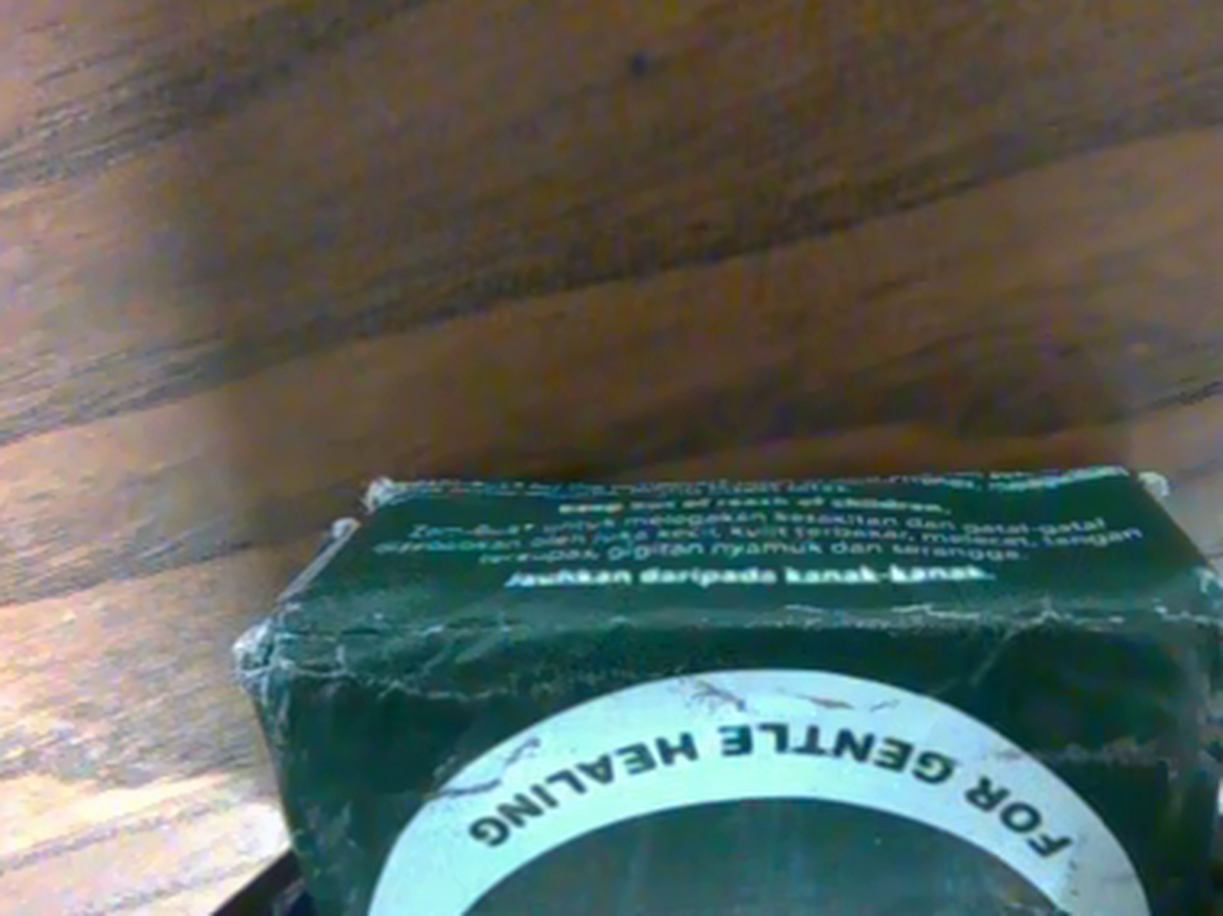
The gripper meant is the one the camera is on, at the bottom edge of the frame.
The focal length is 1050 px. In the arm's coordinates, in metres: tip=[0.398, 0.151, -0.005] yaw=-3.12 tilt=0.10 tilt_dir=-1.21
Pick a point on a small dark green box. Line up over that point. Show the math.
Small dark green box: pixel (742, 765)
Going straight down, the gripper lands at: (731, 852)
Error right in the image ≈ 0.002 m
Error up in the image ≈ 0.028 m
Image right, in the arm's axes = (cos(yaw), sin(yaw)) = (cos(-3.12), sin(-3.12)) = (-1.000, -0.022)
Image up, in the arm's axes = (-sin(yaw), cos(yaw)) = (0.022, -1.000)
Move = error right × image right + error up × image up = 0.002 × (-1.000, -0.022) + 0.028 × (0.022, -1.000) = (-0.001, -0.028) m
Target = tip + move = (0.398, 0.151) + (-0.001, -0.028) = (0.397, 0.123) m
Length of the move = √((-0.001)² + (-0.028)²) = 0.028 m
Already lined up (within 0.02 m)? 0.028 ≥ 0.02, so no
